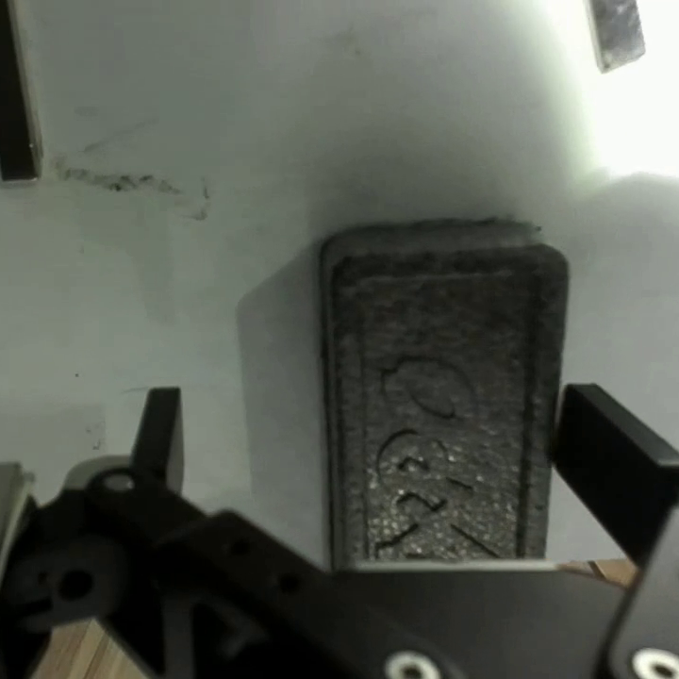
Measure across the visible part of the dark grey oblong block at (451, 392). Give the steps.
Actual size ≈ 5.2 cm
Edges: (325, 397), (557, 389)
Size in pixels = sqrt((557 - 325)^2 + (397 - 389)^2) = 232 px
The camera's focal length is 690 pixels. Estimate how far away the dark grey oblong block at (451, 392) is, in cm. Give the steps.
Depth = focal length * actual size / size in pixels = 690 * 5.2 / 232 = 15.5 cm
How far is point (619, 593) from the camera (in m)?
0.089
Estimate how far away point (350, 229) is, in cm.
17.7
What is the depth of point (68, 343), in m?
0.198
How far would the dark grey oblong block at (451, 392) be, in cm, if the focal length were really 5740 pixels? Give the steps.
Depth = focal length * actual size / size in pixels = 5740 * 5.2 / 232 = 128.7 cm
